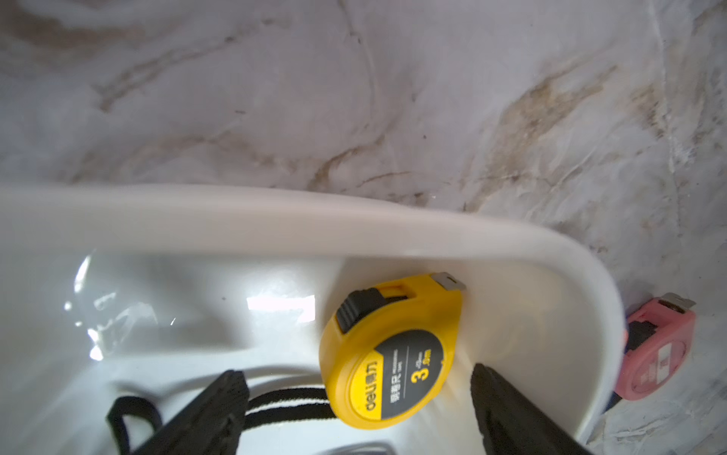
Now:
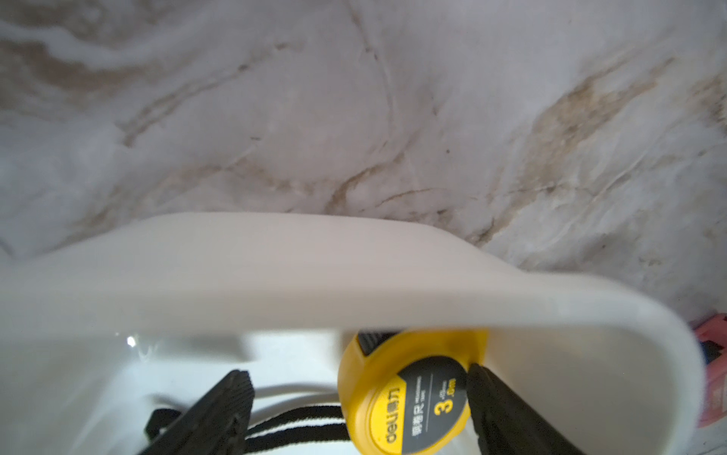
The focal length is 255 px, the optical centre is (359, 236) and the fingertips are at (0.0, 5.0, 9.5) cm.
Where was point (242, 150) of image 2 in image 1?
[226, 123]
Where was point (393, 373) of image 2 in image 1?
[370, 347]
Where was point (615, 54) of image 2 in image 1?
[569, 58]
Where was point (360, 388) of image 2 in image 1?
[339, 362]
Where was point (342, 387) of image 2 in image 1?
[323, 363]
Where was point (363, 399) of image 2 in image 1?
[342, 372]
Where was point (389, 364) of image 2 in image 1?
[366, 340]
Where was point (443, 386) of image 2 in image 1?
[419, 357]
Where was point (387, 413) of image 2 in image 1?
[366, 385]
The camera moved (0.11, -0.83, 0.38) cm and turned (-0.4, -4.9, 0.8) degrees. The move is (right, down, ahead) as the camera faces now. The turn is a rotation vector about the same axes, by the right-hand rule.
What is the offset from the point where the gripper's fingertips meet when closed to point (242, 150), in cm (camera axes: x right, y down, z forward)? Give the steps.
In image 1: (226, 123)
Lens distortion: small
Without the rotation = (226, 123) rotated by (0.4, 4.9, -0.8) degrees = (251, 127)
Shift in y = 127 - 150 = -23 px
Pixels from centre = 127 - 236 = -109 px
Depth = (focal length * move down - pixels from centre * move ahead) / shift = (255 * (-0.83) - (-109) * 0.38) / (-23) = (-211.65 - (-41.42)) / (-23) = -170.23 / (-23) = 7.4 cm
Right of the camera = (x - centre x) * depth / focal length = (242 - 359) * 7.4 / 255 = -3.4 cm
Down from the camera = (y - centre y) * depth / focal length = (150 - 236) * 7.4 / 255 = -2.5 cm
From the fingertips = (right, down, depth) - fingertips = (-3.4, -2.5, 7.4) - (0.0, 5.0, 9.5) = (-3.4, -7.5, -2.1) cm
Between the fingers? no
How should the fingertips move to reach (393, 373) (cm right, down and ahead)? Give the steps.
In image 1: (370, 347)
Lens distortion: small
Without the rotation = (370, 347) rotated by (0.4, 4.9, -0.8) degrees = (393, 345)
Shift in y = 345 - 373 = -28 px
Pixels from centre = 345 - 236 = 109 px
Depth = (focal length * move down - pixels from centre * move ahead) / shift = (255 * (-0.83) - 109 * 0.38) / (-28) = (-211.65 - 41.42) / (-28) = -253.07 / (-28) = 9.0 cm
Right of the camera ≈ 1.2 cm
Down from the camera ≈ 4.5 cm
From the fingertips = (right, down, depth) - fingertips = (1.2, 4.5, 9.0) - (0.0, 5.0, 9.5) = (1.2, -0.5, -0.5) cm
Between the fingers? yes
